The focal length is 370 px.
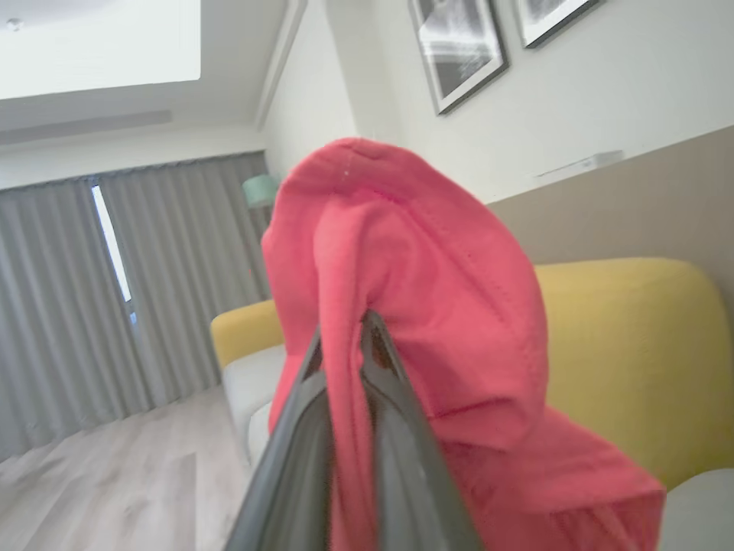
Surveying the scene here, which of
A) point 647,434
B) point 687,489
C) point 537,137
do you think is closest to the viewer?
point 687,489

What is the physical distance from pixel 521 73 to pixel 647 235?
2.605ft

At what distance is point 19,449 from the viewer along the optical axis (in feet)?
8.551

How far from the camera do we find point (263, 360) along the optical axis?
2181 mm

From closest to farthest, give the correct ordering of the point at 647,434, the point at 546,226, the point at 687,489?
the point at 687,489 → the point at 647,434 → the point at 546,226

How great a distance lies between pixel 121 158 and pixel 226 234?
41.40 inches

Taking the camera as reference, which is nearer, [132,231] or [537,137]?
[537,137]

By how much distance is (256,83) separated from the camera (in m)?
2.944

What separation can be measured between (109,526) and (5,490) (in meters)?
1.222

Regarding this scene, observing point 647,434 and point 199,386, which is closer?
point 647,434

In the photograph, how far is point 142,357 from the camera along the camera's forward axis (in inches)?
120.32

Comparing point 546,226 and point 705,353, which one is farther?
point 546,226

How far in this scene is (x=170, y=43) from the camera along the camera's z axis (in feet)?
7.236

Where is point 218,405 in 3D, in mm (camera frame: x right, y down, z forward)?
(-1101, 962, 2669)

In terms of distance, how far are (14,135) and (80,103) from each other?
619 mm

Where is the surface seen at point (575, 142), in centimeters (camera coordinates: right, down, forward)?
(67.2, -42.8, 124.3)

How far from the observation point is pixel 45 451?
249.7 cm

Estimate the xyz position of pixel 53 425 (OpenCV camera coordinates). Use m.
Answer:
(-2.497, 1.192, 2.735)

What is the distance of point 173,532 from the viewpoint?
1.290 meters

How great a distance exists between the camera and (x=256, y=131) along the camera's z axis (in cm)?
356.2

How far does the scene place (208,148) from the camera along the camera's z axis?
3.366m

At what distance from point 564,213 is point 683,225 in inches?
10.99

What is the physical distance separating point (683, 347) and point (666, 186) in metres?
0.358
